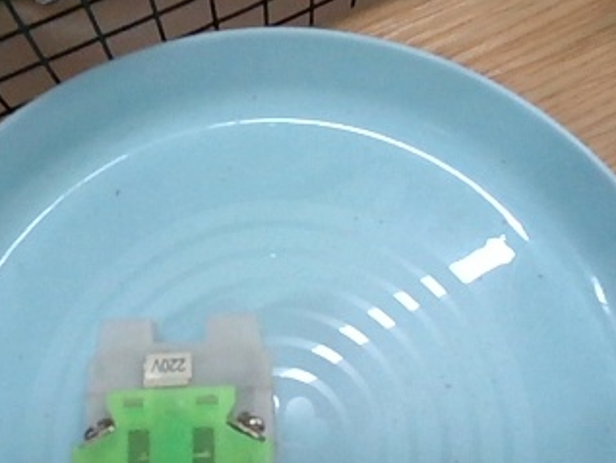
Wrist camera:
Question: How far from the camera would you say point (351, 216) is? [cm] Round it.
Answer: 18cm

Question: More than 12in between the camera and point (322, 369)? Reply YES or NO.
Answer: NO

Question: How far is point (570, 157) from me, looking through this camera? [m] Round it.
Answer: 0.18m

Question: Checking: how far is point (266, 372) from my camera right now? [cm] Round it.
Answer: 15cm

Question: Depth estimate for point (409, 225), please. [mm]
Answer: 179mm

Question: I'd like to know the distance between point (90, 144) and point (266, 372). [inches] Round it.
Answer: 3in

